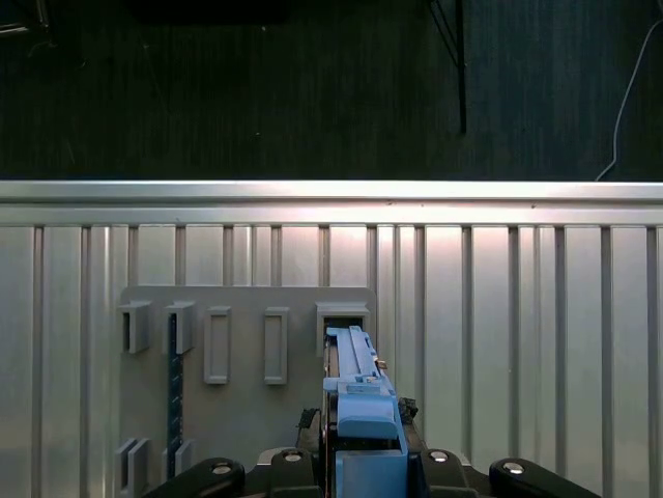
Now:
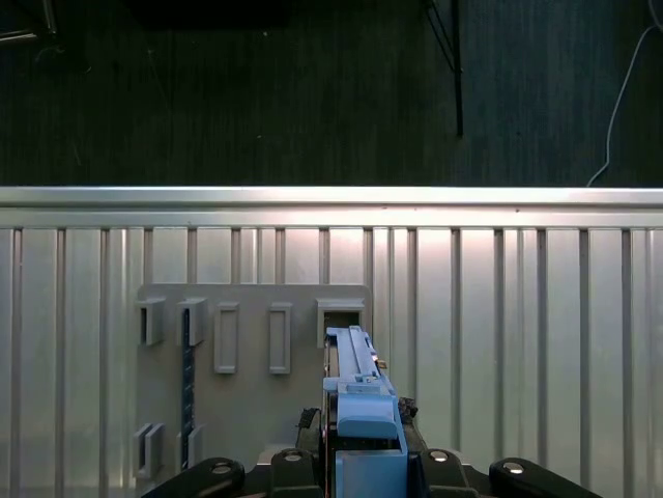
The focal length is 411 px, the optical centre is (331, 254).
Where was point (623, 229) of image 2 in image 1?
[648, 227]
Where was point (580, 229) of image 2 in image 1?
[602, 227]
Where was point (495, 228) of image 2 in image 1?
[510, 226]
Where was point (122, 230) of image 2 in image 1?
[105, 228]
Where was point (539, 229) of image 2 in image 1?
[557, 227]
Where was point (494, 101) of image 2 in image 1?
[498, 97]
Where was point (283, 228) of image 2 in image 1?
[279, 226]
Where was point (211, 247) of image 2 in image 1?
[202, 246]
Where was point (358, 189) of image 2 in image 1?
[361, 183]
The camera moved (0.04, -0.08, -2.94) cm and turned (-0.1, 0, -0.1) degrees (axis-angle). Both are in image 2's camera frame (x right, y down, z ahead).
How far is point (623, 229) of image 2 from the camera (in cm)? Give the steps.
Match in image 1: (648, 227)
Lens distortion: small
Corrected for the turn = (648, 227) rotated by (0.1, 0, 0.1) degrees = (648, 227)
Shift in x = 648 - 623 = 25 px
Pixels from centre = 648 - 331 = 317 px
Depth = (focal length * move right - pixels from centre * move ahead) / shift = (411 * 0.04 - 317 * (-2.94)) / 25 = (16.44 - (-931.98)) / 25 = 948.42 / 25 = 37.9 cm
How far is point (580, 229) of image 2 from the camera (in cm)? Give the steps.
Match in image 1: (602, 227)
Lens distortion: small
Corrected for the turn = (602, 227) rotated by (0.1, 0, 0.1) degrees = (602, 227)
Shift in x = 602 - 580 = 22 px
Pixels from centre = 602 - 331 = 271 px
Depth = (focal length * move right - pixels from centre * move ahead) / shift = (411 * 0.04 - 271 * (-2.94)) / 22 = (16.44 - (-796.74)) / 22 = 813.18 / 22 = 37.0 cm
